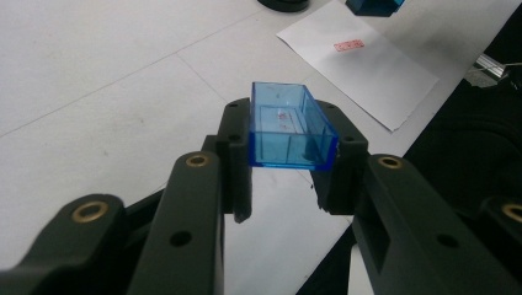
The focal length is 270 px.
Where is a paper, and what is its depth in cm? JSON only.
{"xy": [381, 79], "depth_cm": 26.7}
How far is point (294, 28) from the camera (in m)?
0.277
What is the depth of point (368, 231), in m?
0.080
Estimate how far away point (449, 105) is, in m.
0.299
